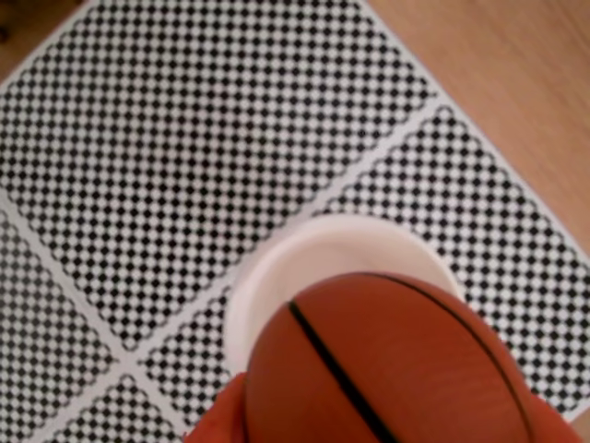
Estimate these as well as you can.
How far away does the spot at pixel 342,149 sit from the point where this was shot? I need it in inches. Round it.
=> 8
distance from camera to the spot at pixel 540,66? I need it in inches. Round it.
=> 8
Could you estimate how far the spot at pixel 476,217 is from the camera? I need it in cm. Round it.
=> 21
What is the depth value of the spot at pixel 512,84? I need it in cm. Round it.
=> 20
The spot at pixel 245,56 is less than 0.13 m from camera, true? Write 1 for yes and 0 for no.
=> 0
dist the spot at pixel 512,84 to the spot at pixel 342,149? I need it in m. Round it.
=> 0.11
